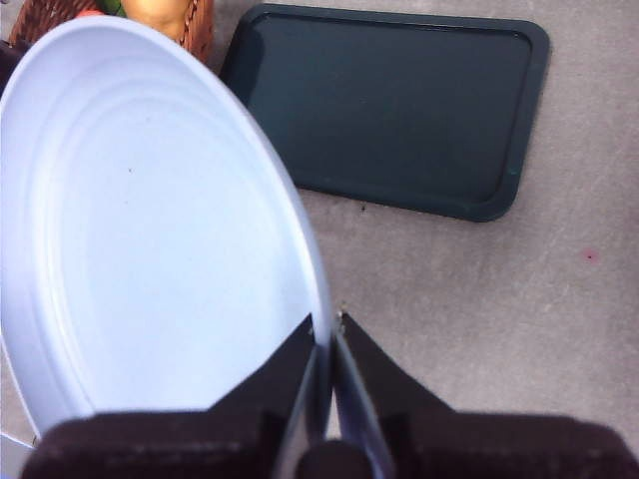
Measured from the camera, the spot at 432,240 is 33.1 centimetres away.
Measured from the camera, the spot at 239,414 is 5.8 centimetres away.
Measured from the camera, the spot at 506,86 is 34.2 centimetres away.
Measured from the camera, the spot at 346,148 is 36.2 centimetres away.
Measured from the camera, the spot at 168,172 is 16.9 centimetres away.
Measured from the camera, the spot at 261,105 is 39.4 centimetres away.
